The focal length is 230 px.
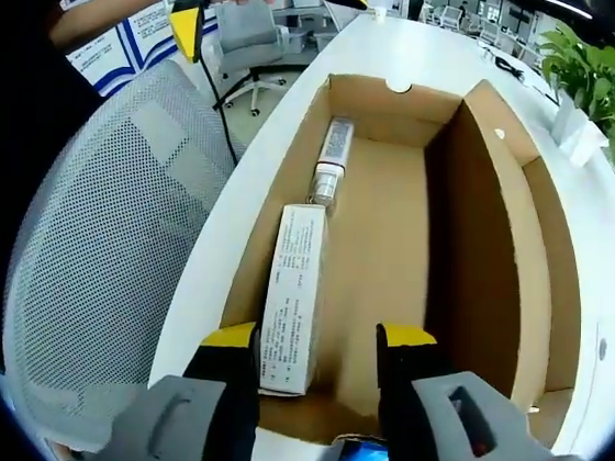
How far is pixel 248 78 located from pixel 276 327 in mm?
2436

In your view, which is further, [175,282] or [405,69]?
[405,69]

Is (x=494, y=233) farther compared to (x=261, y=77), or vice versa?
(x=261, y=77)

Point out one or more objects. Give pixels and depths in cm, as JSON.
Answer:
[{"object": "tube", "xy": [333, 159], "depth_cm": 21.9}, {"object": "long white carton", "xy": [292, 294], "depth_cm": 12.6}]

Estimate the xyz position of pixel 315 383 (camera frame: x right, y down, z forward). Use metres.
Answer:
(0.005, 0.119, 0.151)

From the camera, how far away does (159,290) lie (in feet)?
0.76

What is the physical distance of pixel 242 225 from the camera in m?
0.23

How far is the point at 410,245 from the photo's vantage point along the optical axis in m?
0.20

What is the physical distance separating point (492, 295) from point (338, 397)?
0.13 metres

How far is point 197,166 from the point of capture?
27.2 cm

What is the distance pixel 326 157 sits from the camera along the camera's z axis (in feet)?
0.73

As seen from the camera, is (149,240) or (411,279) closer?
(411,279)

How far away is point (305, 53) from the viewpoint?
1926mm

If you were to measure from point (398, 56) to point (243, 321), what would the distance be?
0.67 meters

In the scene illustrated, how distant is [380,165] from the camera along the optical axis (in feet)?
0.82

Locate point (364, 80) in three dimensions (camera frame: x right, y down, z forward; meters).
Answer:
(0.058, -0.158, 0.203)

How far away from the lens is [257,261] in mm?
132

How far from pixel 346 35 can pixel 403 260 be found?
795 mm
